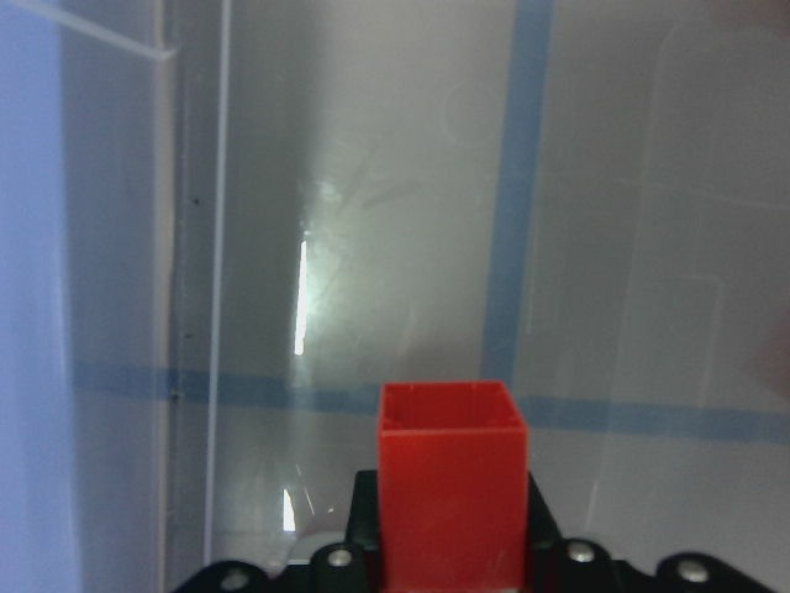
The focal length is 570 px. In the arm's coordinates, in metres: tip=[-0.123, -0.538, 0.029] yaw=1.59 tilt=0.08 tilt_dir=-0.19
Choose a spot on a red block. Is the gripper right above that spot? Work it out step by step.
Red block: pixel (452, 482)
Spot straight below the gripper: (442, 503)
Gap right in the picture ≈ 0.000 m
Gap up in the picture ≈ 0.023 m
Picture right, in the arm's axes = (cos(yaw), sin(yaw)) = (cos(1.59), sin(1.59)) = (-0.019, 1.000)
Picture up, in the arm's axes = (-sin(yaw), cos(yaw)) = (-1.000, -0.019)
Move = gap right × picture right + gap up × picture up = 0.000 × (-0.019, 1.000) + 0.023 × (-1.000, -0.019) = (-0.023, 0.000) m
New position = tip + move = (-0.123, -0.538) + (-0.023, 0.000) = (-0.146, -0.538) m
Distance to move = √((-0.023)² + 0.000²) = 0.023 m
Lined up (within 0.02 m)? 0.023 ≥ 0.02, so no
